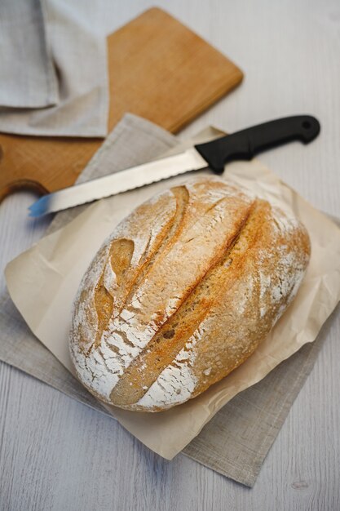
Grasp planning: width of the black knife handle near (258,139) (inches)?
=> Around 1.1 in
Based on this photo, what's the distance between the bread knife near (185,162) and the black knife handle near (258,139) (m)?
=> Around 0.083 m
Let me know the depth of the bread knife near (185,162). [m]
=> Around 0.805 m
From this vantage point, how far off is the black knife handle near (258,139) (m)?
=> Around 0.816 m
